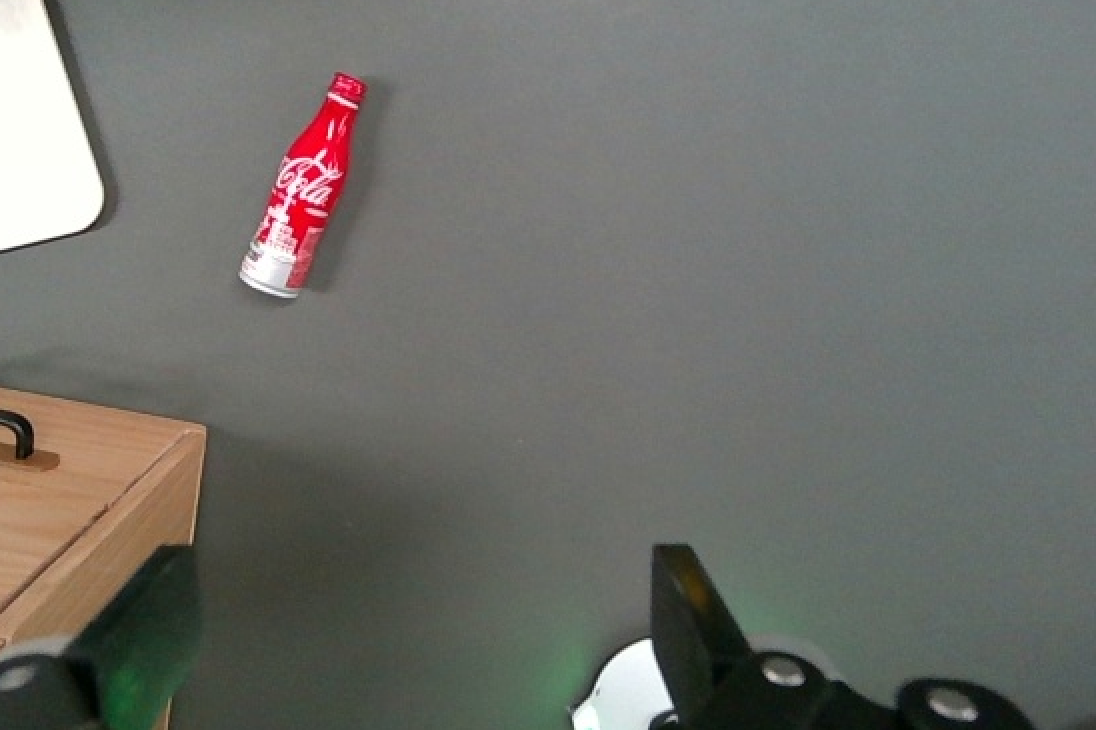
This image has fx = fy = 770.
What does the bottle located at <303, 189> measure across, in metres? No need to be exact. 0.05
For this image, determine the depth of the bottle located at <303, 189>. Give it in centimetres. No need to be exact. 60
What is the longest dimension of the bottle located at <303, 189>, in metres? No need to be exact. 0.19
